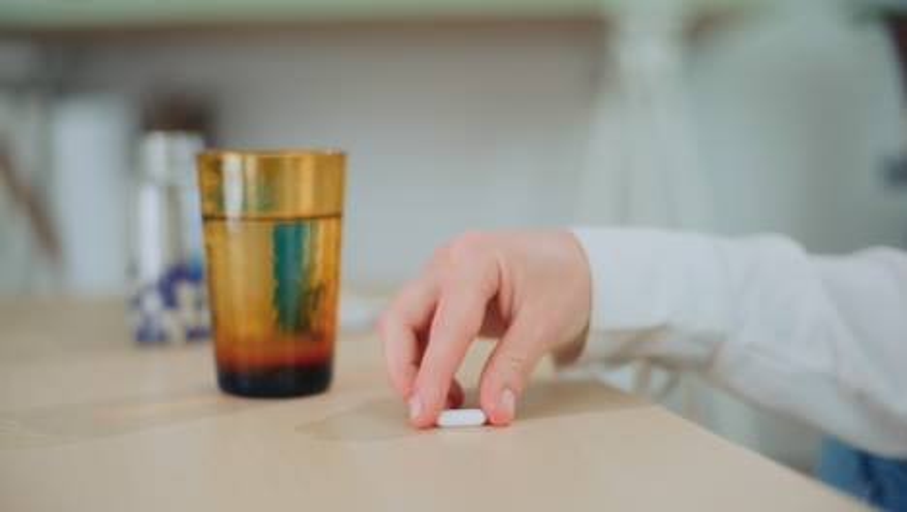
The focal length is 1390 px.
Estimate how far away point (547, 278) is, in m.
0.75
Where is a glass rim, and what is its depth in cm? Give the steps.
Location: (272, 154)
Edges: (198, 154), (345, 152)
Span in pixels = sqrt((345 - 198)^2 + (154 - 152)^2) = 147 px
Actual span: about 7.7 cm
Distance from the camera = focal length * actual span / span in pixels = 1390 * 7.7 / 147 = 72.8 cm
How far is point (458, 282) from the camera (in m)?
0.72
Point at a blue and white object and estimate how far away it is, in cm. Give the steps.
Location: (169, 245)
Edges: (167, 132), (169, 342)
Span in pixels = sqrt((169 - 167)^2 + (342 - 132)^2) = 210 px
Actual span: about 14.1 cm
Distance from the camera = focal length * actual span / span in pixels = 1390 * 14.1 / 210 = 93.3 cm
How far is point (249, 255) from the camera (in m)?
0.74
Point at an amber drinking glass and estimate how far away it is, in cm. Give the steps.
Location: (272, 266)
Edges: (270, 152), (276, 396)
Span in pixels = sqrt((276 - 270)^2 + (396 - 152)^2) = 244 px
Actual span: about 13.0 cm
Distance from the camera = focal length * actual span / span in pixels = 1390 * 13.0 / 244 = 74.1 cm
